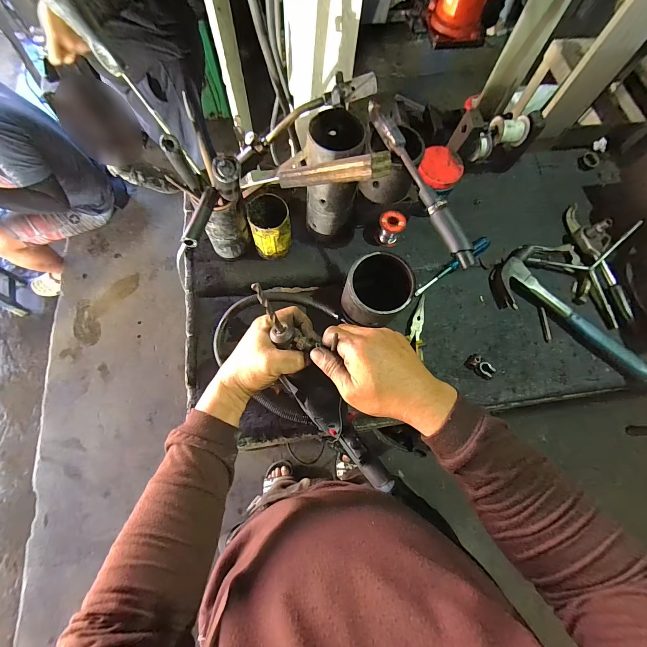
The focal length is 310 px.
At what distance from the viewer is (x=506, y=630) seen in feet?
0.70

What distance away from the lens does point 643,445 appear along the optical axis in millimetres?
1394

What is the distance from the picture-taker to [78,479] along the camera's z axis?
1107 mm

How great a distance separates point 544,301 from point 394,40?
168.9cm

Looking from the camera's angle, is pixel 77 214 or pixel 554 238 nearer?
pixel 554 238

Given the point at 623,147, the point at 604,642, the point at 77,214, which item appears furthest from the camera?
the point at 77,214

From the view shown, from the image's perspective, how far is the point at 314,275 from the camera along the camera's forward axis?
630 millimetres

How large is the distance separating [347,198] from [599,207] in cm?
61.2

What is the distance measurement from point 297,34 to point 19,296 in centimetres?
174.2

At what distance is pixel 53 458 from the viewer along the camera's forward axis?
1.13 metres

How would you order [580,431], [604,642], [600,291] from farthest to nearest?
1. [580,431]
2. [600,291]
3. [604,642]

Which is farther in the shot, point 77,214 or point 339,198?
point 77,214

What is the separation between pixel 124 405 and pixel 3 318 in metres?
0.84

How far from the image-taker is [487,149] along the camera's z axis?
61.5cm

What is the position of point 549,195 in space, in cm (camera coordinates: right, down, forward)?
(49.9, -28.2, 68.1)

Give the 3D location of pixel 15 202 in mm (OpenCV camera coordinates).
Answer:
(-1121, -441, 1124)

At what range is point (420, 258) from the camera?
2.124ft

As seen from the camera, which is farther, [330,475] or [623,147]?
[330,475]

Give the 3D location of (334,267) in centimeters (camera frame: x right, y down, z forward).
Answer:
(2.2, -11.6, 63.7)

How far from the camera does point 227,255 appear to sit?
23.66 inches

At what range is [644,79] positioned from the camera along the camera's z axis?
2.751 ft

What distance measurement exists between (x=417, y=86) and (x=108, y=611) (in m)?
2.17

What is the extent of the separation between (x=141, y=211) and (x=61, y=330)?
25.11 inches
